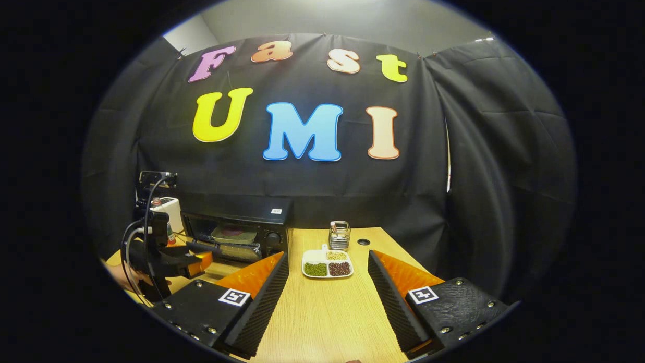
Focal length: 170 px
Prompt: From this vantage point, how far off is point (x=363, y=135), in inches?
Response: 28.1 inches

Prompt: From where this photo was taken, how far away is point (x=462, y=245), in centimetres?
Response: 56.8 centimetres

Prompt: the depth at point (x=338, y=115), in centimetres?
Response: 69.2 centimetres

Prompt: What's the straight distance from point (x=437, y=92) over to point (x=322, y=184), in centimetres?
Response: 92.3 centimetres

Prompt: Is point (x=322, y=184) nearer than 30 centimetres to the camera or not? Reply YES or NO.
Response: NO

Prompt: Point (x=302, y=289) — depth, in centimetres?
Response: 34.8 centimetres

